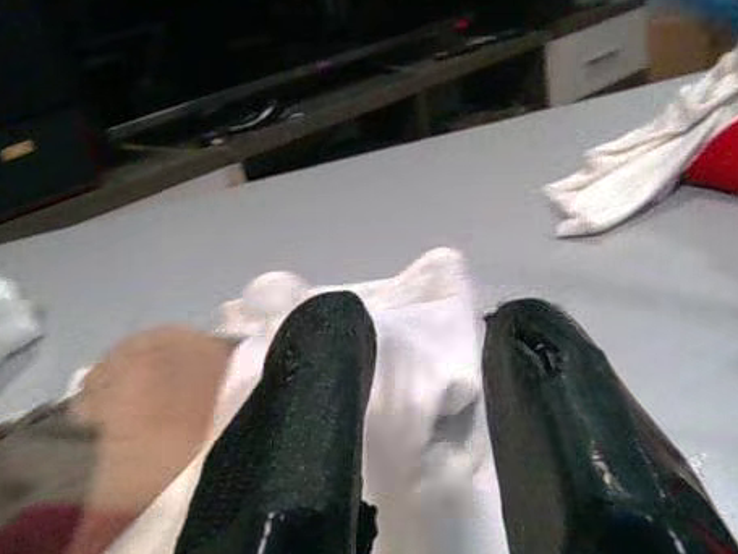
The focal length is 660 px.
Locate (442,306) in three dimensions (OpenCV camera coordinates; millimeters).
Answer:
(37, 15, 329)

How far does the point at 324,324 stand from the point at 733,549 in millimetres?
52

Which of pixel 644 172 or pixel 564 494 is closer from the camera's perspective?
pixel 564 494

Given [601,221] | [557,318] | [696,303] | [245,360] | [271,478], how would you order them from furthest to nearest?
1. [601,221]
2. [696,303]
3. [245,360]
4. [557,318]
5. [271,478]

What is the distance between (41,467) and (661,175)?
0.393m

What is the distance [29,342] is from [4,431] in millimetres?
269

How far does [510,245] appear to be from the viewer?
419mm

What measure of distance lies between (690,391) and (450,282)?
13.8 cm

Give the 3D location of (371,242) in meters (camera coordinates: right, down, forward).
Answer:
(0.001, -0.025, 0.476)

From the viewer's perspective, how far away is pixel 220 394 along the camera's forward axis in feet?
0.640

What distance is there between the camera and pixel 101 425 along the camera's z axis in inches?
7.72

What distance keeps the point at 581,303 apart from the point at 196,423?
0.713ft

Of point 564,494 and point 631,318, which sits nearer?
point 564,494

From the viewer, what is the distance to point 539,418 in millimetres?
70

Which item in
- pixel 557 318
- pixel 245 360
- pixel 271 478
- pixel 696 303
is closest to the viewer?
pixel 271 478

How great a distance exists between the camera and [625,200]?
0.418 meters

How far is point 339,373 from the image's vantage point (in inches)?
3.01

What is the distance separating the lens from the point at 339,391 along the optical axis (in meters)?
0.074

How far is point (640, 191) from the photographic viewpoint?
16.60 inches

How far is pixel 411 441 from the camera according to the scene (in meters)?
0.211

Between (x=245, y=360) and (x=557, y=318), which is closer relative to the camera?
(x=557, y=318)

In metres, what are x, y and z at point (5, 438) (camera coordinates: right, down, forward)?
(-0.106, 0.047, 0.190)
